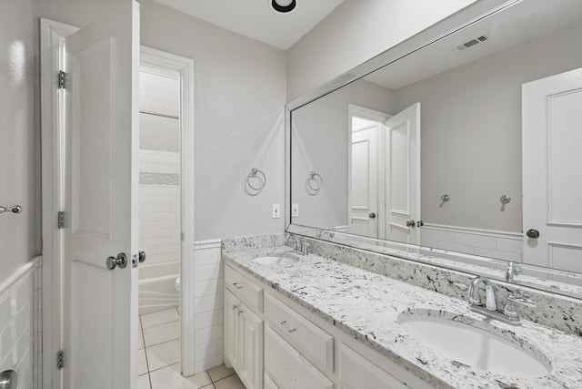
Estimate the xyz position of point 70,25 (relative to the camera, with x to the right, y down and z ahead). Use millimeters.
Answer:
(-1240, -951, 1491)

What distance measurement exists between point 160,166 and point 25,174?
1.71m

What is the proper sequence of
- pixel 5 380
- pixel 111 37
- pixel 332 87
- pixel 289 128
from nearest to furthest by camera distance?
pixel 5 380
pixel 111 37
pixel 332 87
pixel 289 128

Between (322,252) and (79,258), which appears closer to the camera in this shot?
(79,258)

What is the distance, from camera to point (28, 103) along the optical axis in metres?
1.33

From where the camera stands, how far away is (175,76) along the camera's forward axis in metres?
1.98

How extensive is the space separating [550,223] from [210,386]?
2038 mm

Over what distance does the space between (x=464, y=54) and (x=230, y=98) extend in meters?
1.51

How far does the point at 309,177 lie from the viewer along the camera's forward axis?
216 cm

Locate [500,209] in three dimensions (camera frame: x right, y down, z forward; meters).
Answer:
(0.85, 0.06, 1.08)

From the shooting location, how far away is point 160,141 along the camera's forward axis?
298cm

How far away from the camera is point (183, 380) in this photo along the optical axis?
5.94ft

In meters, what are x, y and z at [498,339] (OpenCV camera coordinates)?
(0.69, 0.48, 0.88)

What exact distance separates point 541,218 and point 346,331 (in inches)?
32.7

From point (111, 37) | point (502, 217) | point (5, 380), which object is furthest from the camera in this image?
point (111, 37)

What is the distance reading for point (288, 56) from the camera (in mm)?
2287

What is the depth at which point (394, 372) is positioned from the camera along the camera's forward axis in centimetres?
76

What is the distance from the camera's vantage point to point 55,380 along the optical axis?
57.0 inches

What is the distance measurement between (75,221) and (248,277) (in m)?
0.99

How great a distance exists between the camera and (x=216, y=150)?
77.3 inches

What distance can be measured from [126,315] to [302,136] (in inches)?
66.1

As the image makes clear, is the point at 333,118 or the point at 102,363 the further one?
the point at 333,118

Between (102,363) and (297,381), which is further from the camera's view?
(102,363)
